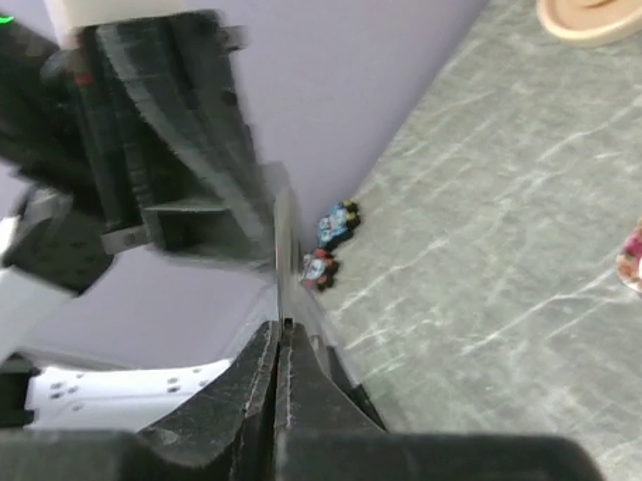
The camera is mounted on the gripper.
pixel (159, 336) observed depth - 85.5 cm
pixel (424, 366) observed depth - 57.2 cm
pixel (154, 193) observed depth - 23.6 cm
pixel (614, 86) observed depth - 51.6 cm
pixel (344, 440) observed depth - 3.3 cm
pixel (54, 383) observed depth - 49.2 cm
